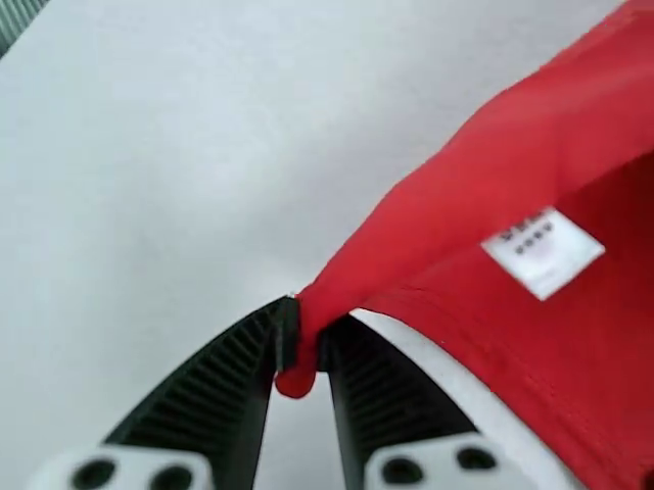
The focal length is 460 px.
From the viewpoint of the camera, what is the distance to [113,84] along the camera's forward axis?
300 millimetres

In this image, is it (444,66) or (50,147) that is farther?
(50,147)

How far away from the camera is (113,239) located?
0.31 metres

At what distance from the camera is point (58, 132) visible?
1.059ft

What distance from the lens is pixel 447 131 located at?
0.738ft

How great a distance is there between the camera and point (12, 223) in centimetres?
34.9

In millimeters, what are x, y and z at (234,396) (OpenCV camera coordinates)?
(-19, 31, 93)

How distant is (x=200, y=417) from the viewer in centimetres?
8.7

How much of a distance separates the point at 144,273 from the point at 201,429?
236 millimetres

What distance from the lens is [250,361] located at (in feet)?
0.34

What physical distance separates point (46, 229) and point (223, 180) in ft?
0.51

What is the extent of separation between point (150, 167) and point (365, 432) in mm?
252

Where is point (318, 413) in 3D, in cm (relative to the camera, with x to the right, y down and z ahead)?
(-0.5, 9.6, 26.2)

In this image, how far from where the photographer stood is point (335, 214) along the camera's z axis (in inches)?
9.78

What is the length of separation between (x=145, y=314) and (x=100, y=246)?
0.188ft

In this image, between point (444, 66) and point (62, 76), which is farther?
point (62, 76)
